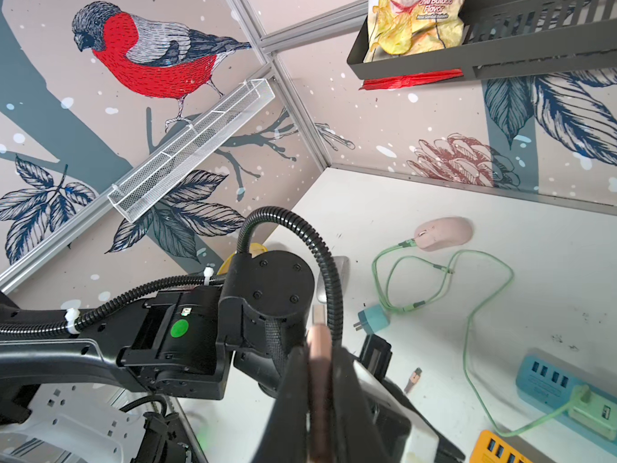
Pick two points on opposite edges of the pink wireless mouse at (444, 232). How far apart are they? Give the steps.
True size: about 11.8 cm
Endpoints: (414, 239), (472, 226)
Apparent size = sqrt((472 - 414)^2 + (239 - 226)^2) = 59 px
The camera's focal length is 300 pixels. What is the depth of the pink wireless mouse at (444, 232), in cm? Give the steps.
Depth = focal length * true size / apparent size = 300 * 11.8 / 59 = 60.0 cm
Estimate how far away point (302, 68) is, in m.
0.862
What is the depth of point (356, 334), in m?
0.584
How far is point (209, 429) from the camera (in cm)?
58.6
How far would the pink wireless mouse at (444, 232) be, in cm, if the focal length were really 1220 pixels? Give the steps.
Depth = focal length * true size / apparent size = 1220 * 11.8 / 59 = 244.0 cm
